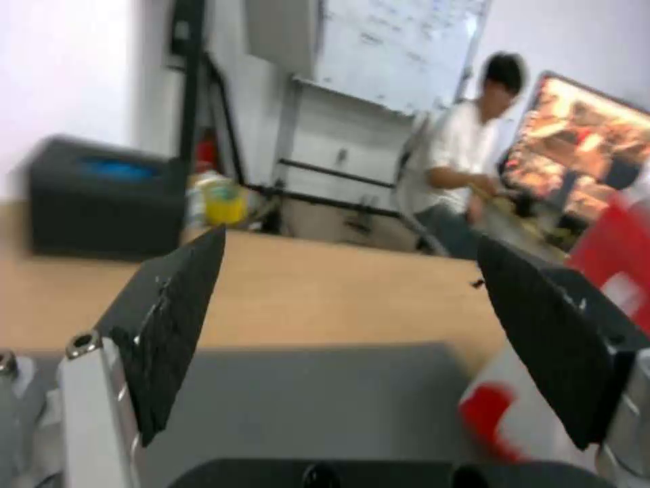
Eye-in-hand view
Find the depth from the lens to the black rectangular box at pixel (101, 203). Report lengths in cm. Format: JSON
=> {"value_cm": 45.5}
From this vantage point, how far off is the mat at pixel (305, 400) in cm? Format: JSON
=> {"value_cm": 41.4}
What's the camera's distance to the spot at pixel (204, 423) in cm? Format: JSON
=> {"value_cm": 35.3}
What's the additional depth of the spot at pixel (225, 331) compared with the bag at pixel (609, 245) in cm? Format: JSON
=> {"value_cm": 15.2}
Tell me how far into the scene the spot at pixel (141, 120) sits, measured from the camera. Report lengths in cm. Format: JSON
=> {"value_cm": 67.4}
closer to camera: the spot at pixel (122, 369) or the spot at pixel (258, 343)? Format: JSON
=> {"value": "spot at pixel (122, 369)"}
